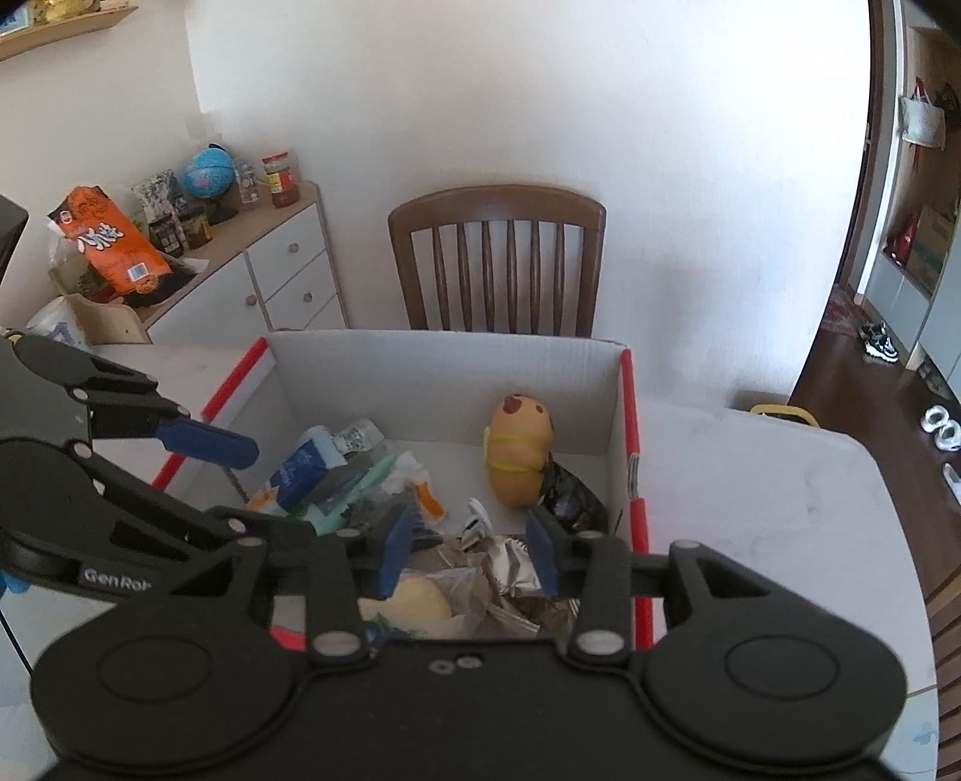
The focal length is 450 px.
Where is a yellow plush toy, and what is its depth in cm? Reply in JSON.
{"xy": [520, 450], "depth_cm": 29.0}
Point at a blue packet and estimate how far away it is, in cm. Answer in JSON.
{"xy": [301, 471], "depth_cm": 28.0}
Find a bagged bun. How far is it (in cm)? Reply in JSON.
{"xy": [415, 601], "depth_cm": 22.2}
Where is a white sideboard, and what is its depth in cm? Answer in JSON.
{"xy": [259, 282], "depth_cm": 83.9}
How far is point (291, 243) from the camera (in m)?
0.920
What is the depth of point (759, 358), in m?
0.985
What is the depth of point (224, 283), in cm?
73.9
